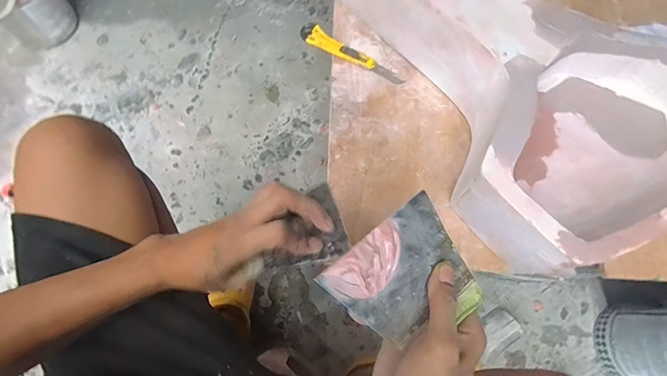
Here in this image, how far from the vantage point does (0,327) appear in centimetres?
28.8

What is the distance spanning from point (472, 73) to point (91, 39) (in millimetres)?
988

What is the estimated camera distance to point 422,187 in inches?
21.02

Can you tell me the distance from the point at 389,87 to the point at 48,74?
0.889 m

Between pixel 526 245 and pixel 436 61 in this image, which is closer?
pixel 526 245

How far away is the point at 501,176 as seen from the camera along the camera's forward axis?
0.410m

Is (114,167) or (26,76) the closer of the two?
(114,167)

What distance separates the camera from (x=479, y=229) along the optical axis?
485 mm

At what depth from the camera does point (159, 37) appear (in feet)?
3.148

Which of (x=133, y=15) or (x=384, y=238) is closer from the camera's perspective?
(x=384, y=238)

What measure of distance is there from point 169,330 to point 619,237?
51.0 centimetres

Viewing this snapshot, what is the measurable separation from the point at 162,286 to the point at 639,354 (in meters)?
0.771

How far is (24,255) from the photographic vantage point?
14.91 inches

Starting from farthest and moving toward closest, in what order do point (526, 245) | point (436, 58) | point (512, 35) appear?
point (436, 58) > point (512, 35) > point (526, 245)

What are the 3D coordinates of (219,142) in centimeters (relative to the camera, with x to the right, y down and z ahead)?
(-27.7, -11.0, 85.2)

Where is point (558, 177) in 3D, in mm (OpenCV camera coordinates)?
(315, -14, 491)

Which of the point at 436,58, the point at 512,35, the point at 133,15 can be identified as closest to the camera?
the point at 512,35

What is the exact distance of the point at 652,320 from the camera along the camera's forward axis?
0.601 m

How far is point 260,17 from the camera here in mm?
988

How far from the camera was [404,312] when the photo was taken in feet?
0.919

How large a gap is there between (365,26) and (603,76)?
385 mm

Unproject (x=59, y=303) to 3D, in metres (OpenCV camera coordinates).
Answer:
(-0.235, 0.099, 0.302)

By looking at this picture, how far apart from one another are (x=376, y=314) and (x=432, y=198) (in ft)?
0.954
